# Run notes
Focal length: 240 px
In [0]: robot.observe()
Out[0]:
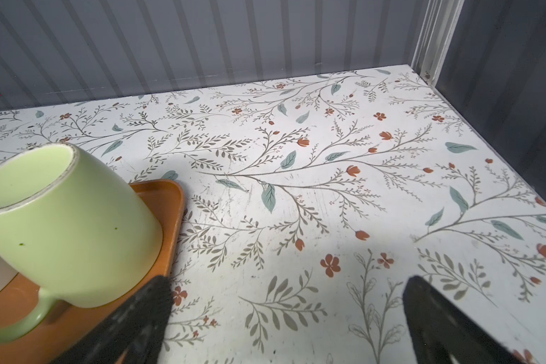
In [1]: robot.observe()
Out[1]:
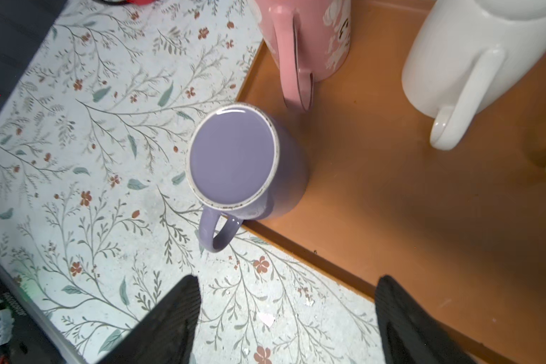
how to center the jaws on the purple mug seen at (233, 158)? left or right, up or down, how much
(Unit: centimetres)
4.1 cm left, then 0.9 cm up.
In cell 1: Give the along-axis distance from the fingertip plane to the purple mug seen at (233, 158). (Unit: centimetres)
Roughly 8.8 cm.
